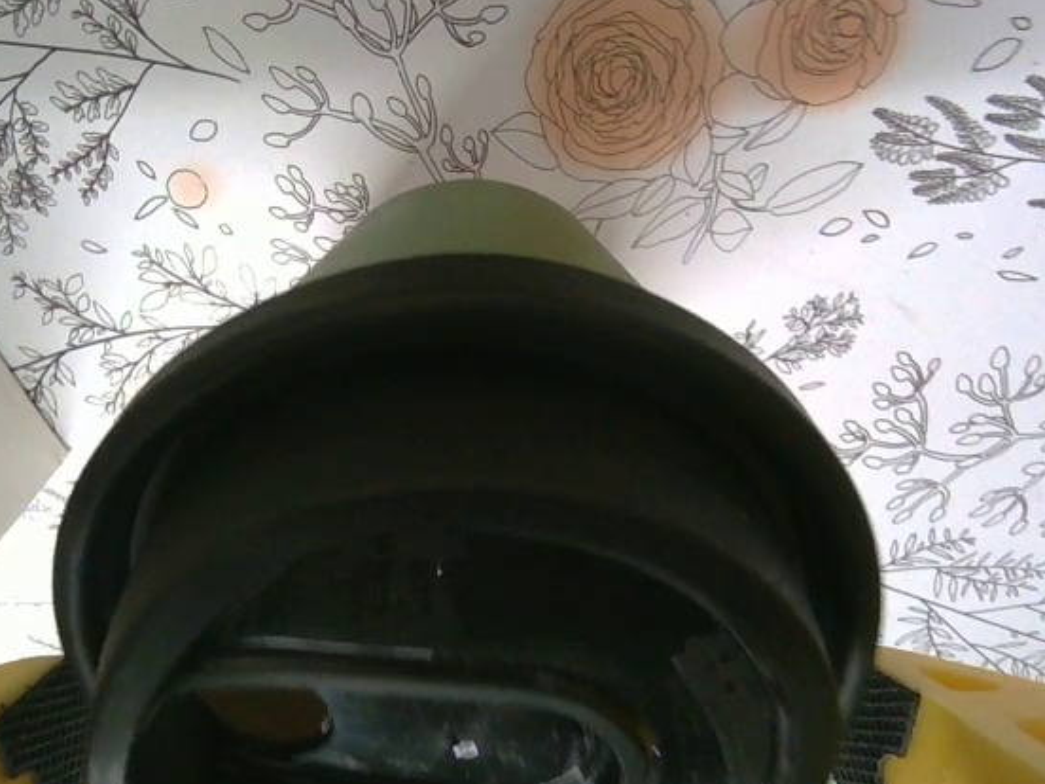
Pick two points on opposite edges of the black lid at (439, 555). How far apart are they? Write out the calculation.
Actual size ≈ 7.7 cm
Opposite edges: (57, 554), (873, 558)
Size in the image = √((873 - 57)² + (558 - 554)²) = 816 px
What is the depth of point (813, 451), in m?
0.06
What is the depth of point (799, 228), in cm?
16.5
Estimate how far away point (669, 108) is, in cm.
15.4
